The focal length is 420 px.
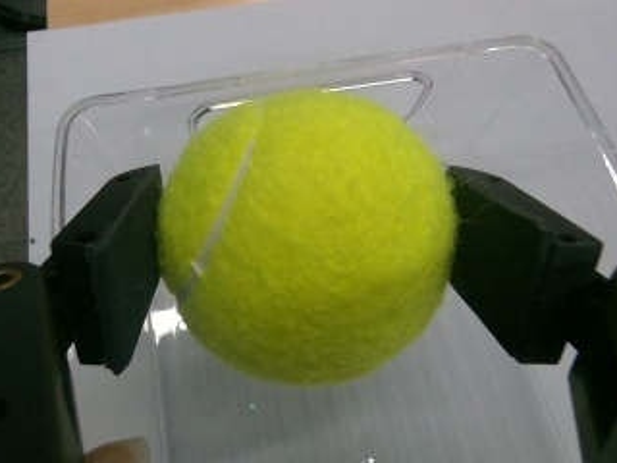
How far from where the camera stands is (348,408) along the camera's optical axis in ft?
0.537

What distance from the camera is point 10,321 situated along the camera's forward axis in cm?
6.0

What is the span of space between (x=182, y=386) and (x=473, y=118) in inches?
7.47

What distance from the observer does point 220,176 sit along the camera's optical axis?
83 millimetres

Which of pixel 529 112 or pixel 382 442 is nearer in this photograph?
pixel 382 442

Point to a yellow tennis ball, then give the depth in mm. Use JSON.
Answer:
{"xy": [305, 232], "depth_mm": 78}

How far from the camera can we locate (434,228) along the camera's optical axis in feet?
0.291

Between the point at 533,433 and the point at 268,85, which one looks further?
the point at 533,433

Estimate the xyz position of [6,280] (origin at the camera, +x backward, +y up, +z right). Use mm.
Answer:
(-70, -9, -54)

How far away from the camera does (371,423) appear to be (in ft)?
0.533

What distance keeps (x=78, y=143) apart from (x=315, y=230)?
8.7cm

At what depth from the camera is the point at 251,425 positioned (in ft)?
0.518

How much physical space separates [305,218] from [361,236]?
0.011 meters

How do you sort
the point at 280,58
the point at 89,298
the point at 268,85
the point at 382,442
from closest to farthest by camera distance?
the point at 89,298
the point at 268,85
the point at 382,442
the point at 280,58

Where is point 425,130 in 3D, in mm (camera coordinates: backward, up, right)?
(-217, 51, 58)

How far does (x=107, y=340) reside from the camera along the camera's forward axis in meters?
0.077

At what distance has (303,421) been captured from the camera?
160 millimetres

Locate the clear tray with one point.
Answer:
(544,107)

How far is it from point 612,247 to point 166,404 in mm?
207
